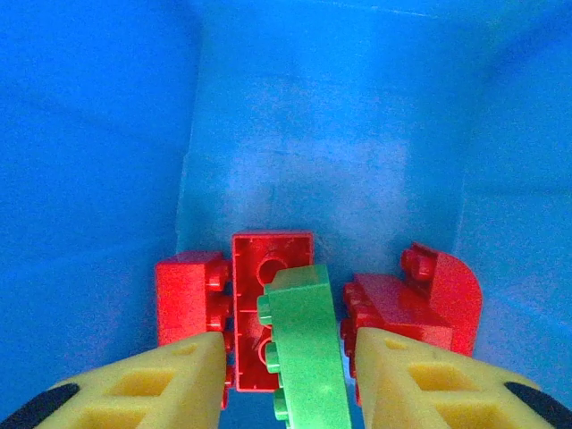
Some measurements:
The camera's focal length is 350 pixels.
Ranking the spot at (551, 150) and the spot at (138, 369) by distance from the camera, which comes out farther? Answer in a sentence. Measured from the camera, the farther of the spot at (551, 150) and the spot at (138, 369) is the spot at (551, 150).
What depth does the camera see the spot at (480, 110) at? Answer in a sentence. The depth at the spot at (480, 110) is 151mm.
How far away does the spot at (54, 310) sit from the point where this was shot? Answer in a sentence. The distance between the camera and the spot at (54, 310) comes out to 85mm.
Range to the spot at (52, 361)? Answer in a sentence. The spot at (52, 361) sits 86mm from the camera.
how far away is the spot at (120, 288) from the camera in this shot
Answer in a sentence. Along the camera's viewing axis, the spot at (120, 288) is 115mm out.
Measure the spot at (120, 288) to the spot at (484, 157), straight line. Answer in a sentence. In the real scene, the spot at (120, 288) and the spot at (484, 157) are separated by 147mm, point to point.
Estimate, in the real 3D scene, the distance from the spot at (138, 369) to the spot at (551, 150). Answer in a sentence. The spot at (138, 369) and the spot at (551, 150) are 127mm apart.
